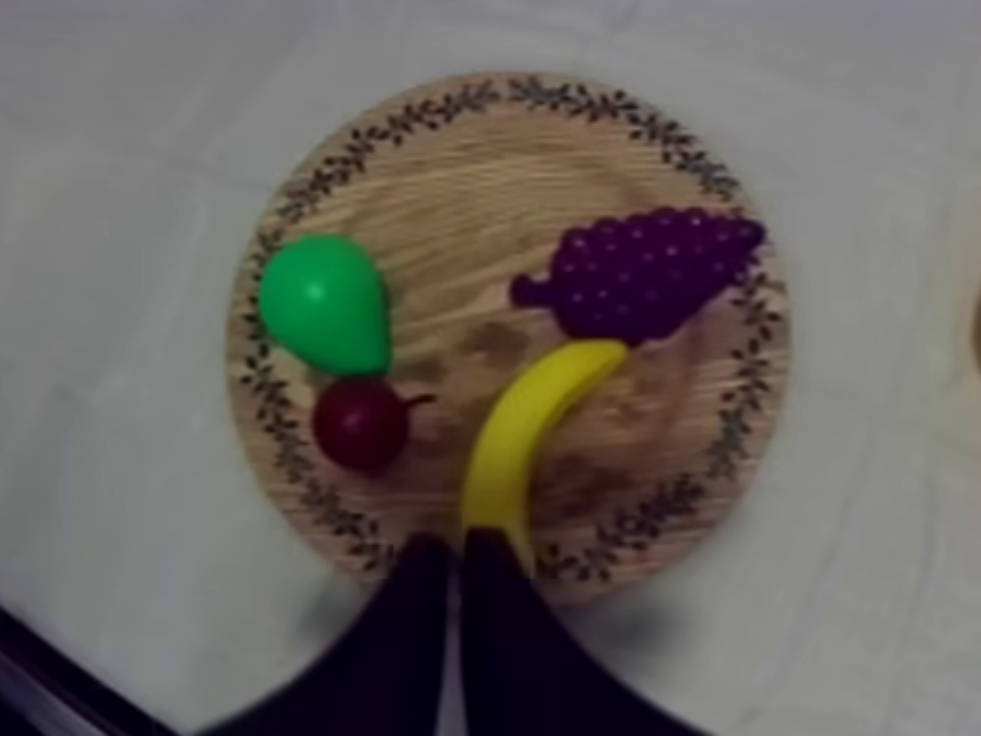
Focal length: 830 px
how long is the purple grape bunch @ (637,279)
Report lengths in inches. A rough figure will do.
5 inches

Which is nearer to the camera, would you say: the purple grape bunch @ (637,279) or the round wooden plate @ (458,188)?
The purple grape bunch

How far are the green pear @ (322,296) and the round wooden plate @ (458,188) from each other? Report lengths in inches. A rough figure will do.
4 inches

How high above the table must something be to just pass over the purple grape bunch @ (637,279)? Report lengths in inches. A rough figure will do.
2 inches

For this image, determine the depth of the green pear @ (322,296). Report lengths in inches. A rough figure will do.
16 inches

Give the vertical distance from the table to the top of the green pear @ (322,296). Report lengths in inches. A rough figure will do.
2 inches

